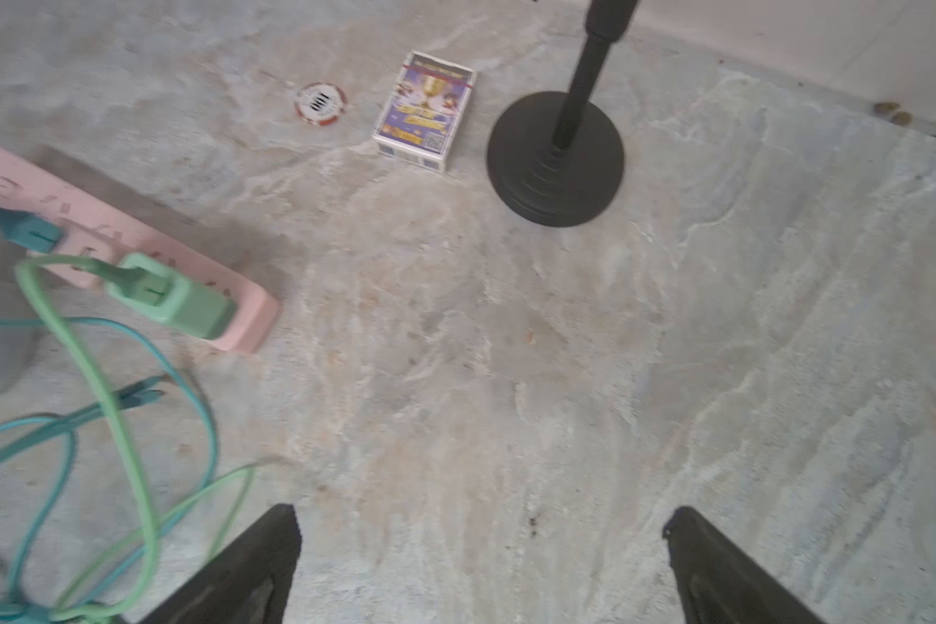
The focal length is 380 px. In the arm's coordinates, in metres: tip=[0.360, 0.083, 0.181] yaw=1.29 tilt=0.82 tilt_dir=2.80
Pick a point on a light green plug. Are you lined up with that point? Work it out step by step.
Light green plug: at (174, 300)
Going straight down, the gripper lands at: (466, 484)
Error right in the picture ≈ -0.159 m
Error up in the picture ≈ 0.087 m
Picture right, in the arm's axes = (cos(yaw), sin(yaw)) = (cos(1.29), sin(1.29)) = (0.277, 0.961)
Picture up, in the arm's axes = (-sin(yaw), cos(yaw)) = (-0.961, 0.277)
Move = error right × picture right + error up × picture up = -0.159 × (0.277, 0.961) + 0.087 × (-0.961, 0.277) = (-0.128, -0.129) m
Goal = tip + move = (0.360, 0.083) + (-0.128, -0.129) = (0.232, -0.046) m
Distance to move = √((-0.128)² + (-0.129)²) = 0.182 m
Lined up (within 0.02 m)? 0.182 ≥ 0.02, so no
